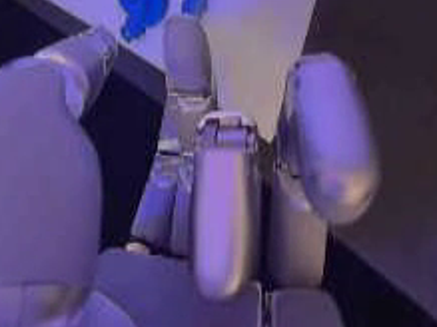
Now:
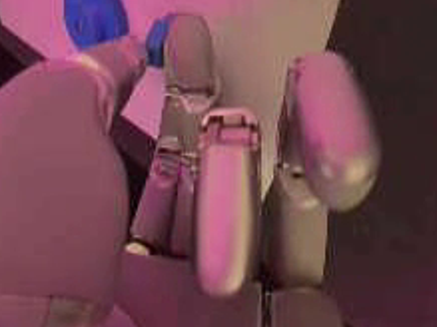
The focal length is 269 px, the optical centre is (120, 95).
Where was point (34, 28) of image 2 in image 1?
[82, 0]
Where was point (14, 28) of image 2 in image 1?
[57, 0]
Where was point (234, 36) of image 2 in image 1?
[251, 4]
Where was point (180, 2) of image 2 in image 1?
out of view
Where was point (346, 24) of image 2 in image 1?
out of view
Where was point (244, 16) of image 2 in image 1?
out of view
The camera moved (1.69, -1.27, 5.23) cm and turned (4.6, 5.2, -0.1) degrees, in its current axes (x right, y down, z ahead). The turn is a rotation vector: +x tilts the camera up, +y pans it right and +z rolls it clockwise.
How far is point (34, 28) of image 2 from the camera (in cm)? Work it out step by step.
Same point in image 1: (82, 0)
Lens distortion: too large to triangulate
Depth ≈ 30.9 cm
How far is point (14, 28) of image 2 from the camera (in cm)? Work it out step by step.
Same point in image 1: (57, 0)
Lens distortion: too large to triangulate
Depth ≈ 36.0 cm
